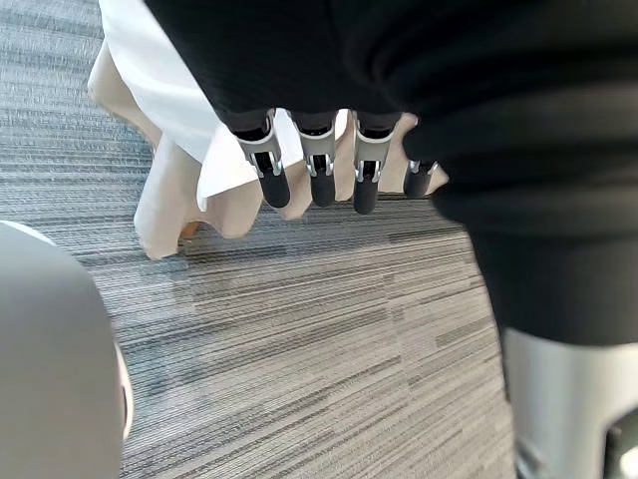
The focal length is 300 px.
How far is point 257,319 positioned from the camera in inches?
26.20

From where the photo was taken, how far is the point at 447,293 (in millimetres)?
991

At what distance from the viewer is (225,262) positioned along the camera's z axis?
0.65m

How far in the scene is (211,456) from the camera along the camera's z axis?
59.3 cm

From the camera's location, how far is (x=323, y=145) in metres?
0.15

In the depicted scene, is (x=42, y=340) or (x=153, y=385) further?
(x=153, y=385)

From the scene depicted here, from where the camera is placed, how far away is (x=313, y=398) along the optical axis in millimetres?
708

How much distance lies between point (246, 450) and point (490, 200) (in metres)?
0.74

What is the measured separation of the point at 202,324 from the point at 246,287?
0.11 metres

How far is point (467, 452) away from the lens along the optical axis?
93.8cm

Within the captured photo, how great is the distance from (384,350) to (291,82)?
2.743 feet

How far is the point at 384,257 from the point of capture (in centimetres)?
87.2

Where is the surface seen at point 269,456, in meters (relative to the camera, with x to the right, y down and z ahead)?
(-0.123, 0.441, 0.643)

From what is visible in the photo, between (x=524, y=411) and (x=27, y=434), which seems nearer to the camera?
(x=524, y=411)

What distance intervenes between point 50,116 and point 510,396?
76.4cm

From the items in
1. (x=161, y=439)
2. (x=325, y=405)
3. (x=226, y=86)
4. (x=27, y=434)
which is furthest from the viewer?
(x=325, y=405)

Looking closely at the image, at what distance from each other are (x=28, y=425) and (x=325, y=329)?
0.64 metres

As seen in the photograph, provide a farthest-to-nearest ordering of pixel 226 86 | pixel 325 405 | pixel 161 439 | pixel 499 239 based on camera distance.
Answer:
pixel 325 405
pixel 161 439
pixel 226 86
pixel 499 239

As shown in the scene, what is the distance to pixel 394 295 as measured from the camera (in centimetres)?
87.2

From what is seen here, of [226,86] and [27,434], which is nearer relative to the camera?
[226,86]

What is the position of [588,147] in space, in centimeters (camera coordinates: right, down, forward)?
(3.9, -1.5, 4.5)

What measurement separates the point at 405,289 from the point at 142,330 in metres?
0.67

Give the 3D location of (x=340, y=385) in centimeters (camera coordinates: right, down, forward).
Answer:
(3.2, 33.8, 74.6)
